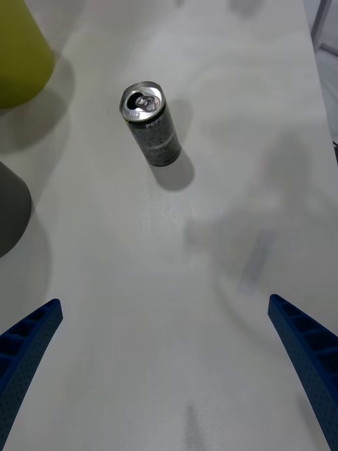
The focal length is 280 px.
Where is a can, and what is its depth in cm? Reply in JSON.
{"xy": [149, 123], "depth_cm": 30.1}
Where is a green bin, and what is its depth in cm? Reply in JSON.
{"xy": [20, 56], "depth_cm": 43.1}
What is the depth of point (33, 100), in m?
0.485
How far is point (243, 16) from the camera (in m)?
0.441
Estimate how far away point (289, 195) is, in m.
0.341
